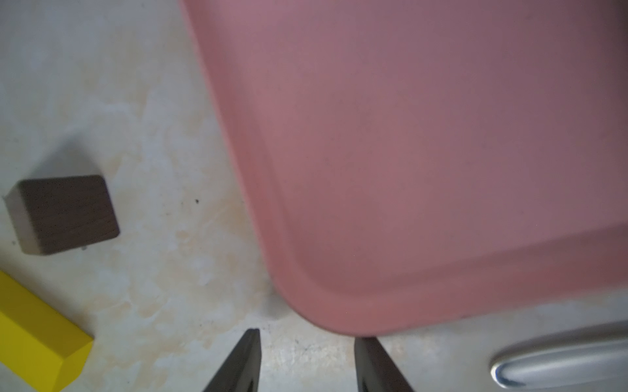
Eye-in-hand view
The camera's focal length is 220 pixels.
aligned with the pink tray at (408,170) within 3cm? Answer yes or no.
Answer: No.
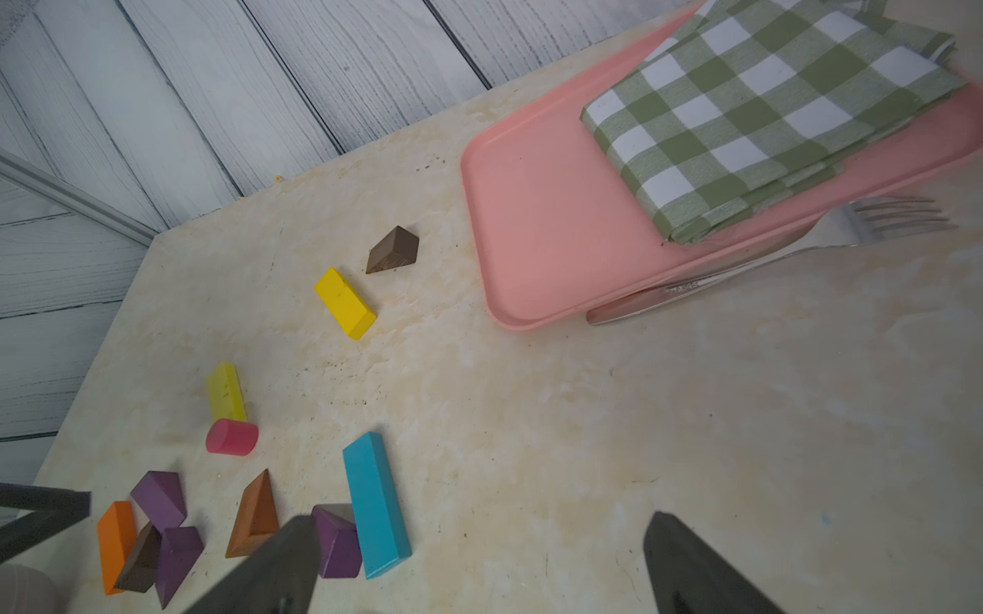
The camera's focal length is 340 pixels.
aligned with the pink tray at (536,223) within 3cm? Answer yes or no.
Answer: No.
